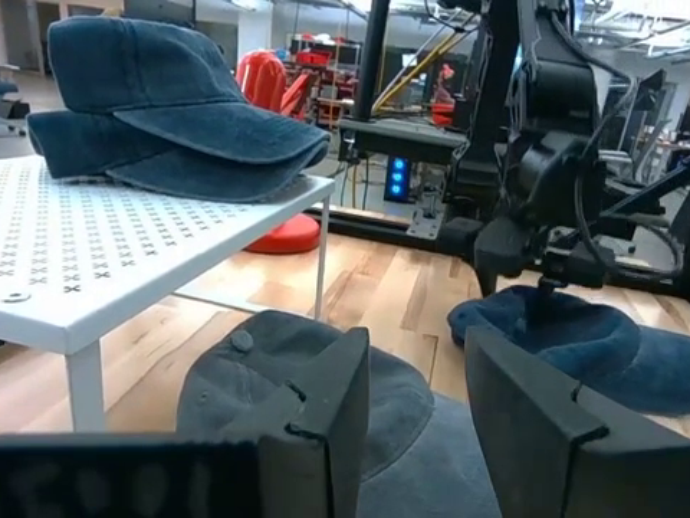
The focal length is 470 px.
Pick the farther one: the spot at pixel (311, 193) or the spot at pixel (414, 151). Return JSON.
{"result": "spot at pixel (414, 151)"}

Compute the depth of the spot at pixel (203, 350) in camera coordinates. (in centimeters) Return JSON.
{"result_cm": 43.1}

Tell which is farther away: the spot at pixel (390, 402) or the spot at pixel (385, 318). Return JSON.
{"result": "spot at pixel (385, 318)"}

